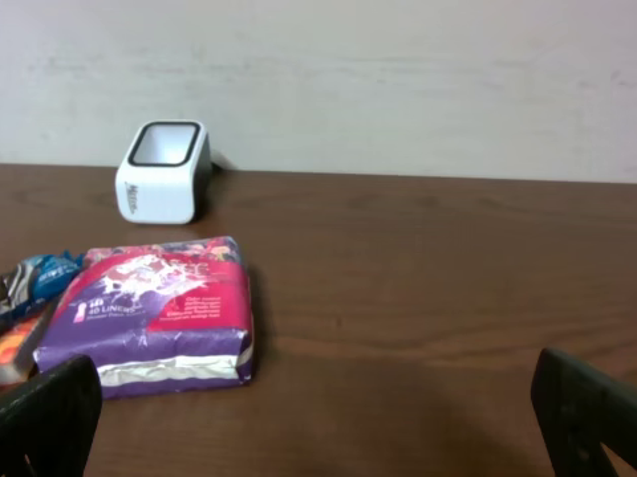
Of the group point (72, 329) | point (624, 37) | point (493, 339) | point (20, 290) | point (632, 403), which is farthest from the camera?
point (624, 37)

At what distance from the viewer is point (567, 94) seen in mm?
526

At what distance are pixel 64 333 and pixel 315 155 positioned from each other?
40.3cm

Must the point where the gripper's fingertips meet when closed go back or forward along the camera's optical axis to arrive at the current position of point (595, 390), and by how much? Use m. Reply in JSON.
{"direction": "back", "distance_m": 0.018}

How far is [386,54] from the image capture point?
518 mm

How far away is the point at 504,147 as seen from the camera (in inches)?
22.29

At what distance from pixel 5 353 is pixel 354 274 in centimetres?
27.6

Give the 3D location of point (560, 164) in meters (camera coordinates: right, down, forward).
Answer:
(0.320, -0.097, 0.573)

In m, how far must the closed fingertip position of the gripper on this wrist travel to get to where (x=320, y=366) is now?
0.224

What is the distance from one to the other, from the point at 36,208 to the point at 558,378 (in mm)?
589

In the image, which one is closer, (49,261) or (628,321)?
(49,261)

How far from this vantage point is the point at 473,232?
1.540ft

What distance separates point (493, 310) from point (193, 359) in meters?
0.244

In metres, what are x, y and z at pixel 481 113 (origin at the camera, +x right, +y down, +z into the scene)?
(0.205, -0.158, 0.546)

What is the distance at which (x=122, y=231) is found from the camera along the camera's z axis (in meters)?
0.472

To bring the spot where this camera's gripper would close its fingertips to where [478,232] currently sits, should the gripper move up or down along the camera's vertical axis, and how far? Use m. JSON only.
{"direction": "up", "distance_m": 0.041}

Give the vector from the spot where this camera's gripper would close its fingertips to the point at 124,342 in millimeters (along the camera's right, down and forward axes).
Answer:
(-117, 29, 165)

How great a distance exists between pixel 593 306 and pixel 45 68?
0.686 m

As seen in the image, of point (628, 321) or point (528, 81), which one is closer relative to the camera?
point (628, 321)

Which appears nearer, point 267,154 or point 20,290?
point 20,290

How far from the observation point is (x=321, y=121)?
566mm

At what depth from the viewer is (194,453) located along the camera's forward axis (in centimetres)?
25.4

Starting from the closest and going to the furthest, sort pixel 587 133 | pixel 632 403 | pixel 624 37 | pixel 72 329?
pixel 632 403, pixel 72 329, pixel 624 37, pixel 587 133

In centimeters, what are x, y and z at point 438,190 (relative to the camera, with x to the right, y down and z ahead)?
(15.5, -6.3, 56.1)

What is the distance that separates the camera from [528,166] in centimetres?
57.7

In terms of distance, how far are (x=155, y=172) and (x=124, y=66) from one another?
0.196 meters

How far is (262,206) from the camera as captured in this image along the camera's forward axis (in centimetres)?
52.2
